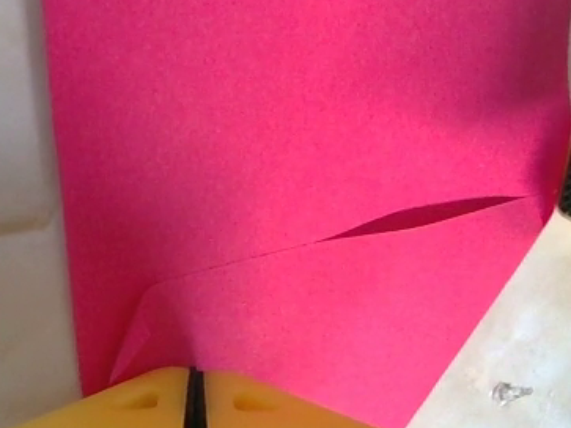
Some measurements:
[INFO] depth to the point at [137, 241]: 84 millimeters
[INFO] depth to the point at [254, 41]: 85 millimeters
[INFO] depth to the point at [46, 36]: 71 millimeters
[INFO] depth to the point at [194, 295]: 91 millimeters
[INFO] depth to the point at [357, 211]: 104 millimeters
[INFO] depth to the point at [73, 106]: 74 millimeters
